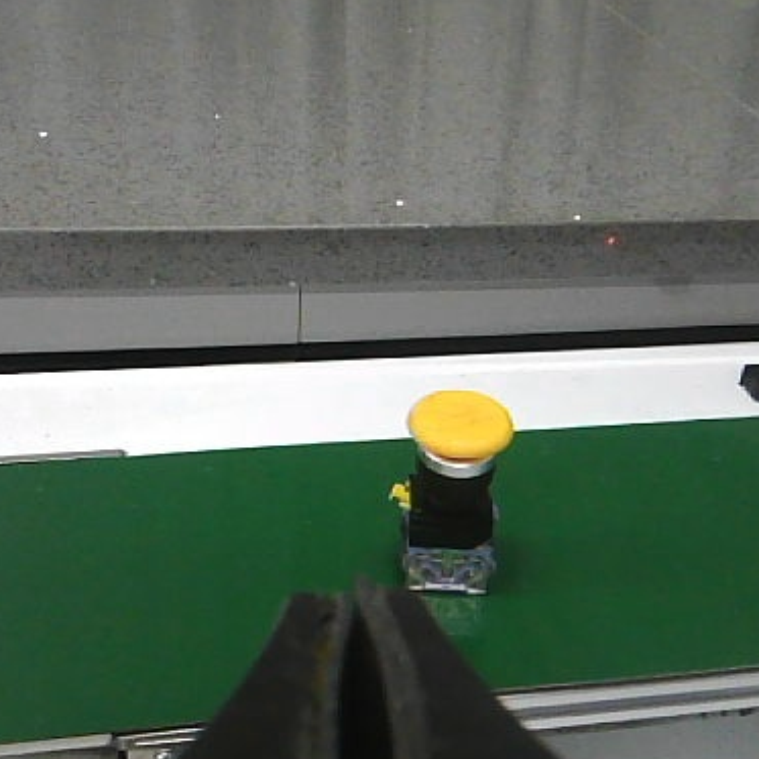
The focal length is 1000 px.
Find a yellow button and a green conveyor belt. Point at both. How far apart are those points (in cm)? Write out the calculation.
Yellow button: at (462, 426), depth ≈ 35.1 cm
Green conveyor belt: at (102, 595), depth ≈ 38.0 cm
Difference in the image plane ≈ 14.8 cm
Depth difference = 38.0 − 35.1 = 2.9 cm
Distance = √(difference in the image plane² + depth difference²) = √(14.8² + 2.9²) = 15.1 cm
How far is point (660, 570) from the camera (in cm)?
40.1
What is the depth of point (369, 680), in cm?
10.6
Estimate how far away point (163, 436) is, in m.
0.576
